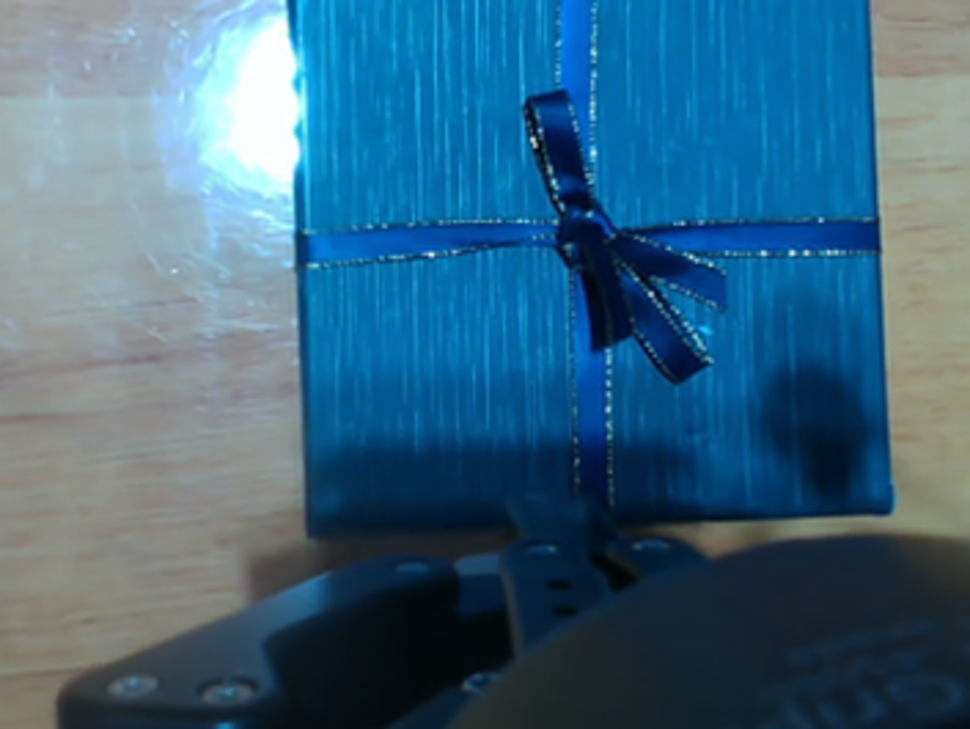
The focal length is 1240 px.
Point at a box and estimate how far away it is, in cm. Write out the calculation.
Pixel: (586, 133)
Endpoints: (299, 243), (876, 221)
Size in pixels = √((876 - 299)² + (243 - 221)²) = 577 px
True size ≈ 14.8 cm
Depth = focal length × true size / size in pixels = 1240 × 14.8 / 577 = 31.8 cm
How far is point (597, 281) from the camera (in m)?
0.315
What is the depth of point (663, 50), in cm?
31.8
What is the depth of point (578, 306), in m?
0.315
